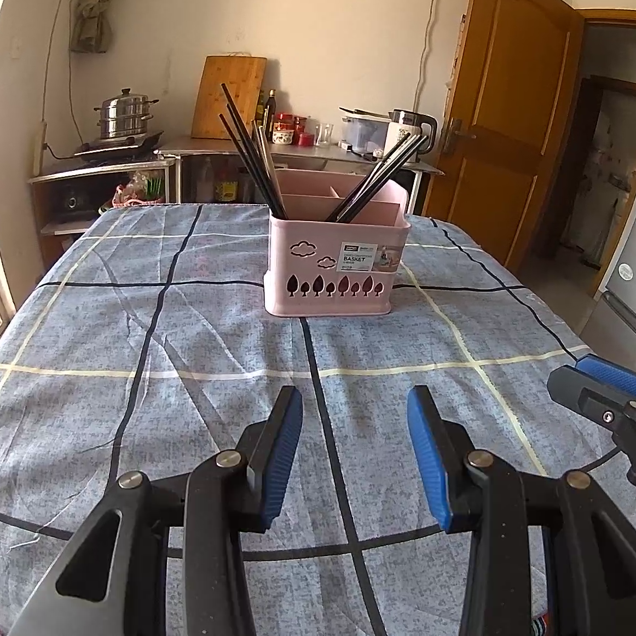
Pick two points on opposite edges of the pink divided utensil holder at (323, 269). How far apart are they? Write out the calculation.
Real size: about 14.0 cm
Opposite edges: (269, 240), (401, 253)
Size in pixels = sqrt((401 - 269)^2 + (253 - 240)^2) = 133 px
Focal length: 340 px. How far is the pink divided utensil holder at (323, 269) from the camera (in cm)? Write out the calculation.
Depth = focal length * real size / size in pixels = 340 * 14.0 / 133 = 35.8 cm
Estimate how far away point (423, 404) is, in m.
0.106
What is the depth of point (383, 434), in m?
0.254
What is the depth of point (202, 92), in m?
1.249
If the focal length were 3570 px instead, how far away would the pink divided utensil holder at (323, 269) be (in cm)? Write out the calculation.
Depth = focal length * real size / size in pixels = 3570 * 14.0 / 133 = 375.8 cm
